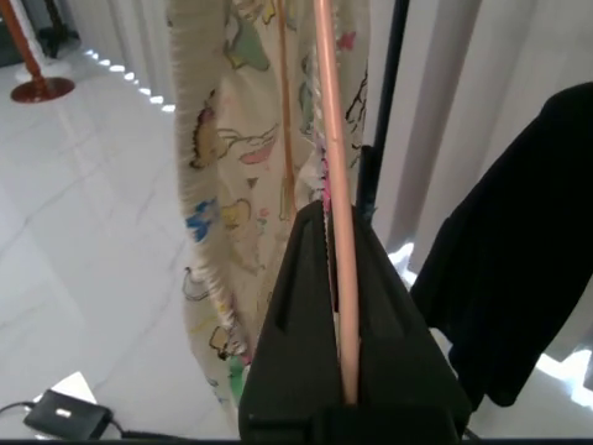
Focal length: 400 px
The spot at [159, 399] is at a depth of 113.6 cm.
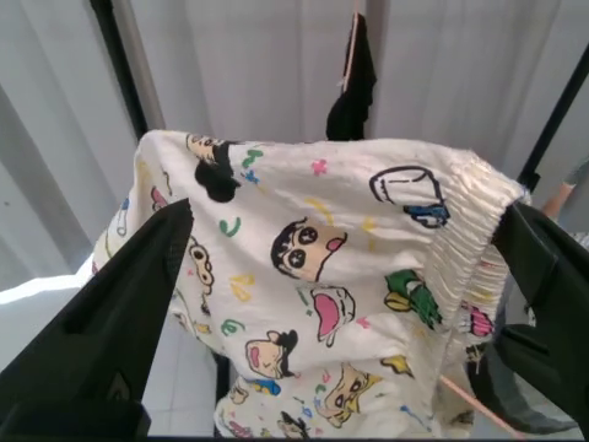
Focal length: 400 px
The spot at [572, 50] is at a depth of 104.9 cm.
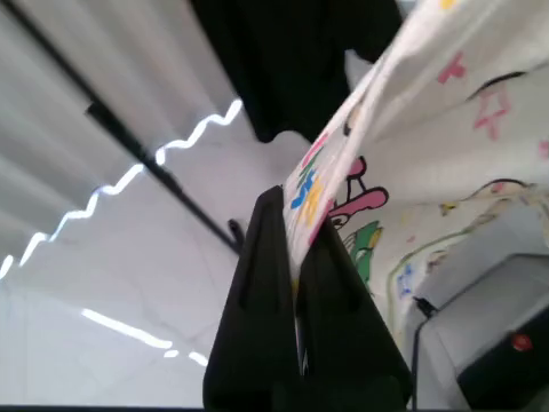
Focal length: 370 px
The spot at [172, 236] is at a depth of 138.9 cm.
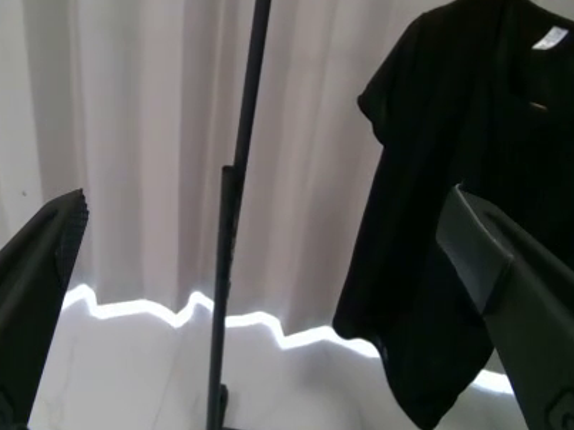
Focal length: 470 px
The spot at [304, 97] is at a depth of 116.2 cm.
